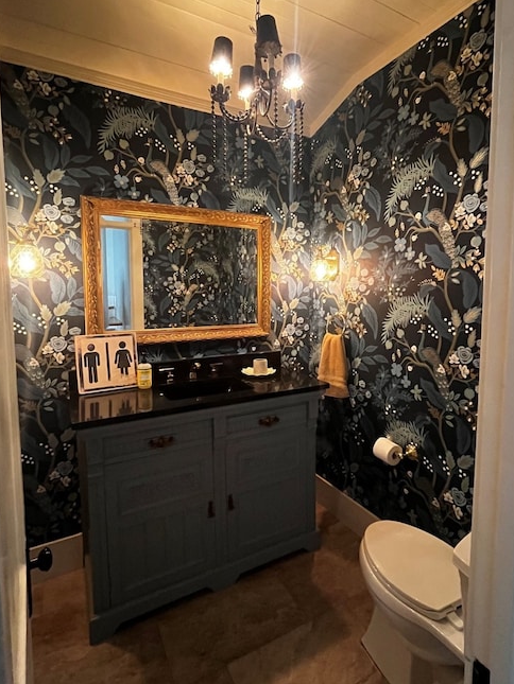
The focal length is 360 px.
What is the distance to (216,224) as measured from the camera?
208cm

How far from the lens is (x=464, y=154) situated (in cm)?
145

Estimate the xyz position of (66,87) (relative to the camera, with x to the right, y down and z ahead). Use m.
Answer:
(-0.92, -1.23, 1.68)

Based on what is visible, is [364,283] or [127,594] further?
[364,283]

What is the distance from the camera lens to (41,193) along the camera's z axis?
5.57ft

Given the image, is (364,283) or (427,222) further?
(364,283)

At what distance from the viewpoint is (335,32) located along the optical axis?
155cm

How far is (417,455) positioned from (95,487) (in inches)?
58.5

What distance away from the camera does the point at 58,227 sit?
1749 millimetres

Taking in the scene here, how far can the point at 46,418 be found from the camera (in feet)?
6.04

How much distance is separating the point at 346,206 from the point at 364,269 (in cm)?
41

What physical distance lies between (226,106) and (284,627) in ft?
8.72

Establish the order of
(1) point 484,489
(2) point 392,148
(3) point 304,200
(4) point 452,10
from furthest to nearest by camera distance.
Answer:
(3) point 304,200 > (2) point 392,148 > (4) point 452,10 > (1) point 484,489

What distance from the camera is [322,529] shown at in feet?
7.32

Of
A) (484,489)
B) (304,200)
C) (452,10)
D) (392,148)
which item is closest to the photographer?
(484,489)

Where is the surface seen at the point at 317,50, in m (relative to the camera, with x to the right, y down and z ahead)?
(0.29, -1.43, 1.66)

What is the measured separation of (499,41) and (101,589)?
2.03m

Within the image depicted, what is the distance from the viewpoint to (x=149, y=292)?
1971 mm

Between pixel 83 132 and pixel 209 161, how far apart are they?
25.7 inches

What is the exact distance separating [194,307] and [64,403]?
836 millimetres

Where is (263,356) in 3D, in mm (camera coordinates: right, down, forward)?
(47, 86, 2286)

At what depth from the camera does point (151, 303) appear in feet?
6.51

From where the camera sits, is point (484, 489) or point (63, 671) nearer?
point (484, 489)
